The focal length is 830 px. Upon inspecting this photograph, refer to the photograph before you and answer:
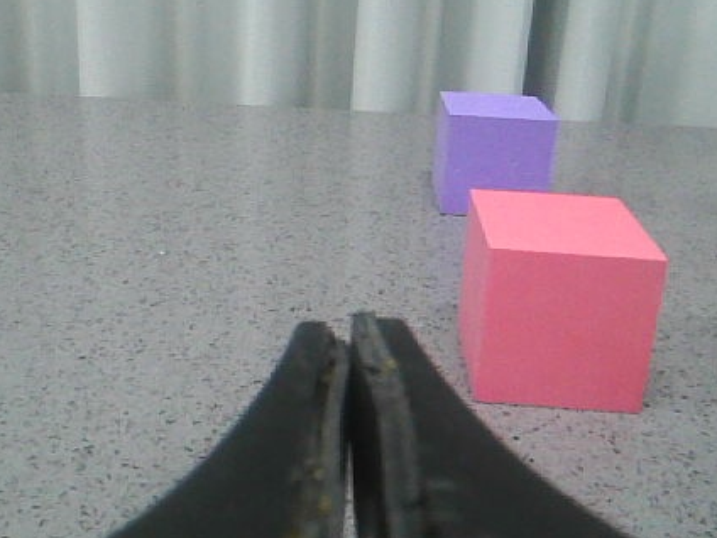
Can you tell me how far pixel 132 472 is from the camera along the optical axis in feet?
0.851

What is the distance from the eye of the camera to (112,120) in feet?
2.047

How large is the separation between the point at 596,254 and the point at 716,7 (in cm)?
52.0

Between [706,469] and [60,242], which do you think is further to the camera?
[60,242]

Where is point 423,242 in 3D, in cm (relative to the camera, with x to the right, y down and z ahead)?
(3.4, -1.4, 43.9)

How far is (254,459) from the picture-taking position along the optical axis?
0.083 metres

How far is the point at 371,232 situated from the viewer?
0.447 meters

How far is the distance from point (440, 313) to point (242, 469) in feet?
0.950

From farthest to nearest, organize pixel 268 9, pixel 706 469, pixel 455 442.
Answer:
pixel 268 9
pixel 706 469
pixel 455 442

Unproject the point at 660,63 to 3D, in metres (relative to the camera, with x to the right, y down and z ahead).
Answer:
(0.269, -0.183, 0.732)

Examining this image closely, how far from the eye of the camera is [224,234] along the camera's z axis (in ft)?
1.419

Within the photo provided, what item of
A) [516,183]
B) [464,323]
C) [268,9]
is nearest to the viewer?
[464,323]

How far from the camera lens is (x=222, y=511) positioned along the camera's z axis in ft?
0.238

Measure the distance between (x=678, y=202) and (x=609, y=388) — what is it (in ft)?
0.863

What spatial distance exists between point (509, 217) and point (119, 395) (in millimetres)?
154

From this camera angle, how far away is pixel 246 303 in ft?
1.192

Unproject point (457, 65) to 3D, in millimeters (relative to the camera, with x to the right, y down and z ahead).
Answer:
(87, -178, 712)

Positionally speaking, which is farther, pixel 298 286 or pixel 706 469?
pixel 298 286

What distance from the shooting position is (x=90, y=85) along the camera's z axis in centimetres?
68.3

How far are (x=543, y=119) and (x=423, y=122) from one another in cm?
22.3

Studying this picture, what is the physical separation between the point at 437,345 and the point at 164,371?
0.107 meters

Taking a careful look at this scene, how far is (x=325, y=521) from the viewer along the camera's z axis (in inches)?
2.92

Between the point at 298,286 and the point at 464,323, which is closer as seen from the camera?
the point at 464,323
